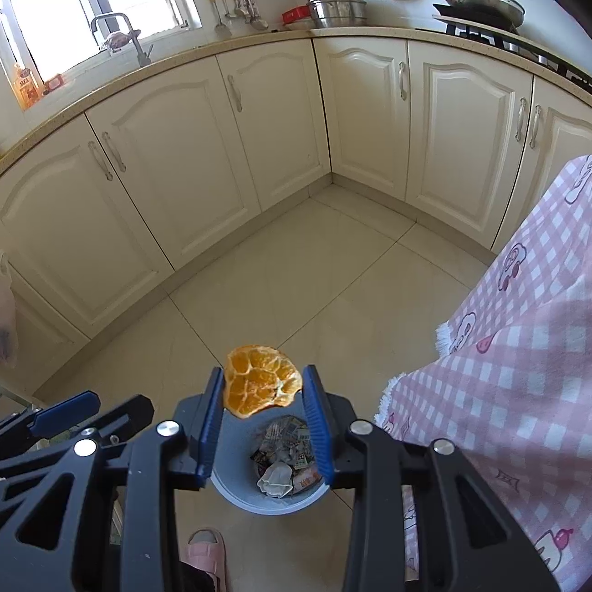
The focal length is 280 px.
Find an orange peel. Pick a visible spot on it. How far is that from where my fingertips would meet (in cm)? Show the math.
Where the fingertips would meet: pixel (264, 382), depth ≈ 12.9 cm
Orange peel: pixel (259, 387), depth ≈ 12.6 cm
Ahead = object depth - fingertip depth = 12.6 - 12.9 = -0.3 cm
Right of the fingertips ≈ -0.2 cm
Down from the fingertips ≈ 0.2 cm
Total distance = √(ahead² + right² + down²) = √((-0.3)² + (-0.2)² + 0.2²) = 0.4 cm
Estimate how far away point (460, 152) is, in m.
0.640
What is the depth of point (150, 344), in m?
0.957
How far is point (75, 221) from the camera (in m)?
0.675
